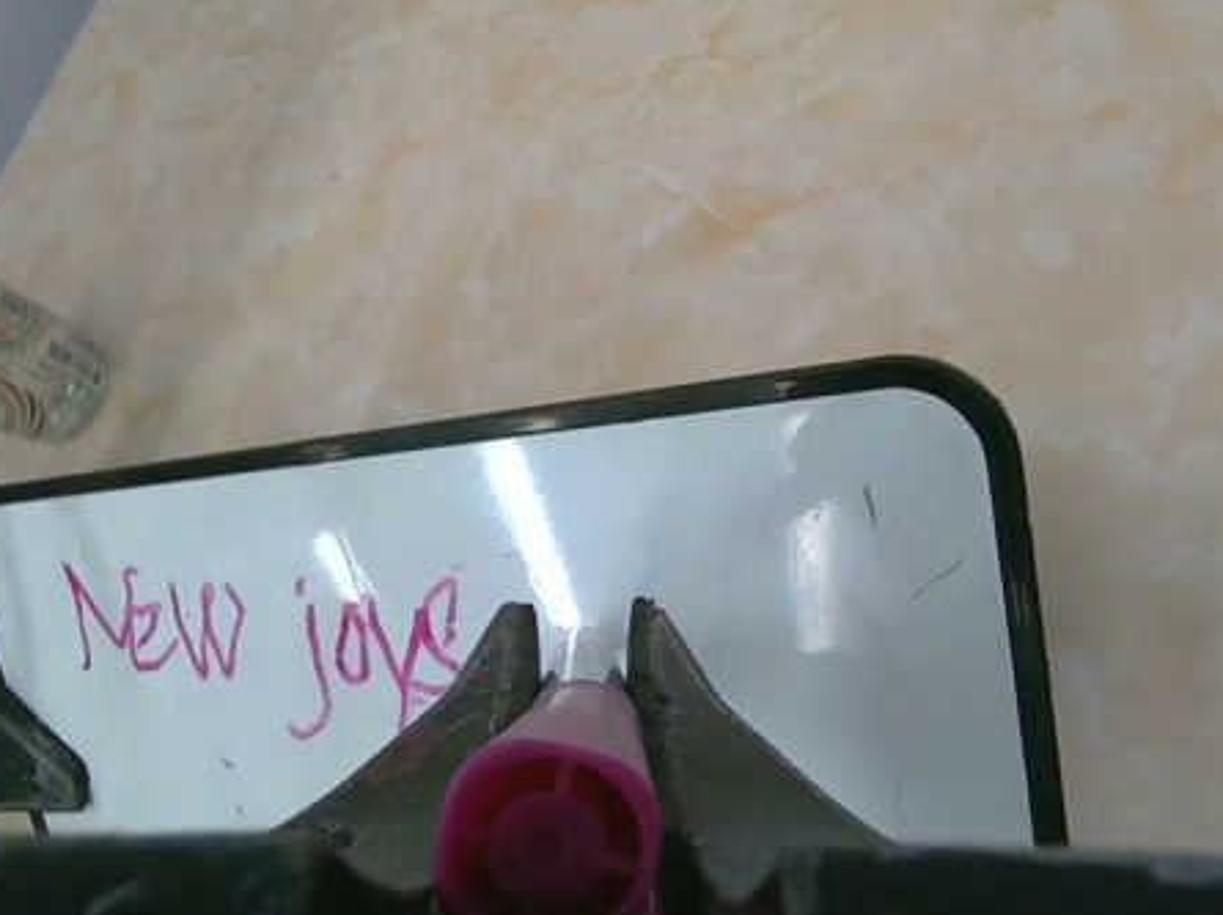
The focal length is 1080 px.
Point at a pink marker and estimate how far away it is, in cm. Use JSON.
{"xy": [551, 831], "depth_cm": 7.2}
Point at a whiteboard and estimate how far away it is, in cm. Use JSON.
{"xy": [226, 625], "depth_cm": 27.6}
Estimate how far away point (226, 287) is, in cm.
54.5
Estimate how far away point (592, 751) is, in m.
0.074
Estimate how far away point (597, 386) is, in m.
0.407
